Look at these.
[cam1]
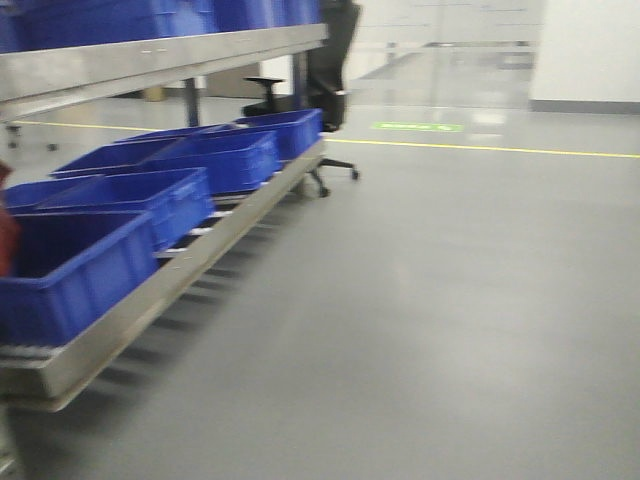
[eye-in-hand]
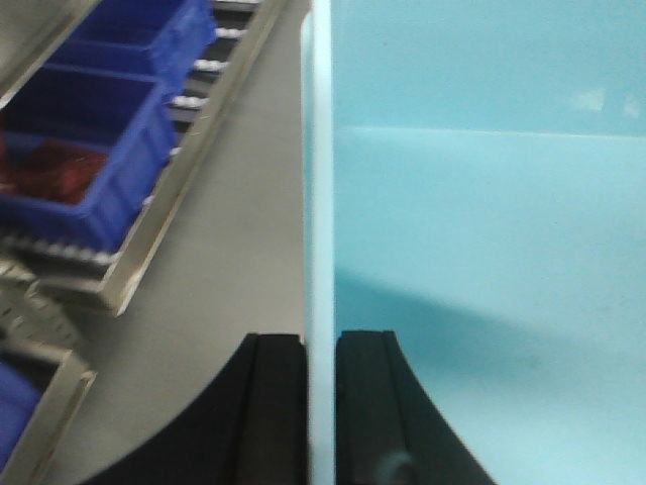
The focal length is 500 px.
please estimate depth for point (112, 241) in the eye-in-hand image 43.2 inches.
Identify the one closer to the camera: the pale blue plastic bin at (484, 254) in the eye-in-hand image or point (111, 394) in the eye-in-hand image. The pale blue plastic bin at (484, 254) in the eye-in-hand image.
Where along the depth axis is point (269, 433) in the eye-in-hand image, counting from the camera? 3.1 inches.
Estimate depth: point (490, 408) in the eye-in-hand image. 7.9 inches.
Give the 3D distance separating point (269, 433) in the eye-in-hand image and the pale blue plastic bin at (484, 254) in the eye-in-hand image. 6.0 inches.
